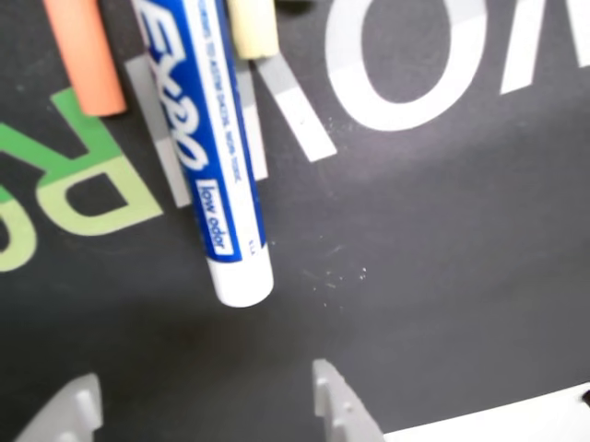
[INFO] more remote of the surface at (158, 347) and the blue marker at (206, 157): surface at (158, 347)
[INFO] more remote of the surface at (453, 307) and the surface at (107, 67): surface at (453, 307)
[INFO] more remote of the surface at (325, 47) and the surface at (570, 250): surface at (570, 250)
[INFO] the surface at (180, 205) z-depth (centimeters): 10
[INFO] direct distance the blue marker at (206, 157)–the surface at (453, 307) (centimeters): 11
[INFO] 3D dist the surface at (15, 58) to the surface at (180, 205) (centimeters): 5
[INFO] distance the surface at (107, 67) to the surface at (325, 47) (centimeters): 5
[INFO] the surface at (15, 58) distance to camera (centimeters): 7
